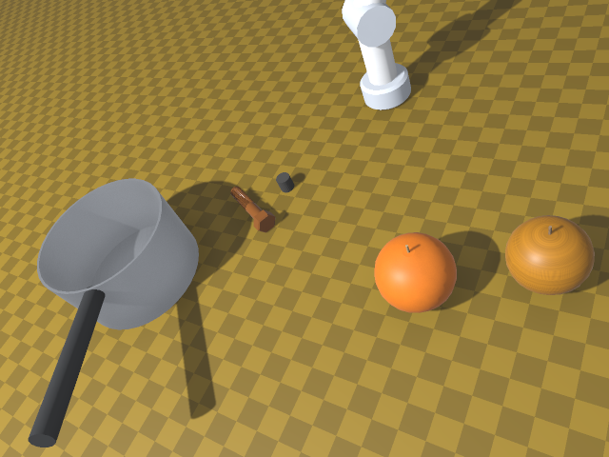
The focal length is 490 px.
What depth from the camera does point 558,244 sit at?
1.387 ft

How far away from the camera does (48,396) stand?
437 millimetres

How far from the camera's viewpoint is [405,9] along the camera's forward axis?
84.1cm

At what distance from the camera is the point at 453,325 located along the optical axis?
480 millimetres

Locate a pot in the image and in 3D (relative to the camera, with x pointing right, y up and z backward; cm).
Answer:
(94,258), at (-29.2, -4.2, -68.8)

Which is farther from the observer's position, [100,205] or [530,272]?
[100,205]

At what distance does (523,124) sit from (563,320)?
0.862ft

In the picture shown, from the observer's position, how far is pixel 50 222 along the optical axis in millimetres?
806

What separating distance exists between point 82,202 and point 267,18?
553mm

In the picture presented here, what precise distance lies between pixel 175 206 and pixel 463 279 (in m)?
0.42

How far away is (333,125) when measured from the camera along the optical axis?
2.361 ft

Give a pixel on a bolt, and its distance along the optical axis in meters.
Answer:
(254, 210), 0.637 meters

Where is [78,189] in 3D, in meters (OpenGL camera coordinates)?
(-0.383, 0.065, -0.837)

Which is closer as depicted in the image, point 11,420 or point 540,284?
point 540,284

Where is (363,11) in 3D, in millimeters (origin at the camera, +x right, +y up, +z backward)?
(70, 260, -594)

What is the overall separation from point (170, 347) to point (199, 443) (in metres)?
0.12

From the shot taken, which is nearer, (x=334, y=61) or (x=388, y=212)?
(x=388, y=212)

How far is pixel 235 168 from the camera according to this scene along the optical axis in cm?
73.3

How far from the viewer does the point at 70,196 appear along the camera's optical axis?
0.83m

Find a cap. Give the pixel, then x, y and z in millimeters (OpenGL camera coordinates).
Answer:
[284, 182], at (-26, 61, -652)
